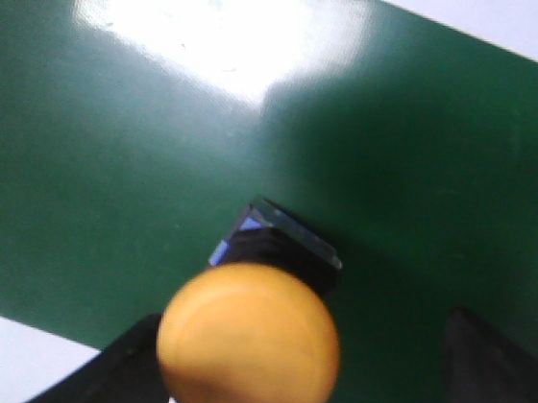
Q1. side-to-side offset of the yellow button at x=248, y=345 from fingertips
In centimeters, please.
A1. Should be 1.3 centimeters to the left.

